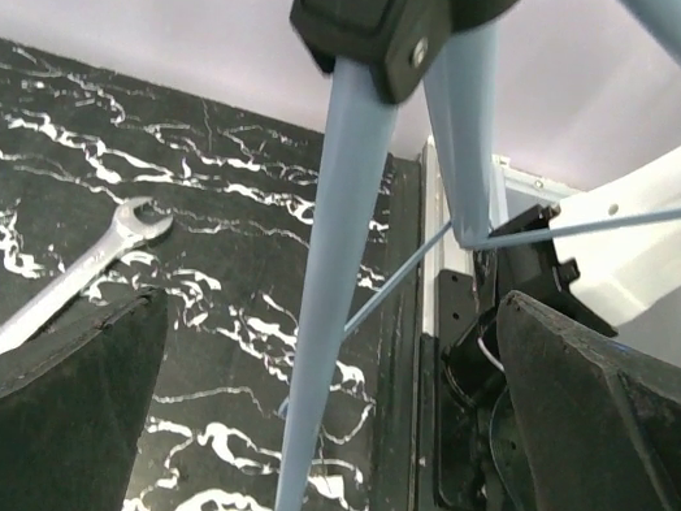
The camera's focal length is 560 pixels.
**Along the approach direction, how far is the silver wrench past the fingertips?**
about 190 millimeters

**How far do the arm's fingertips sit from the leg @ 359,116?**
about 58 millimeters

**Would the gripper have to move left or right to meet the silver wrench?**
left

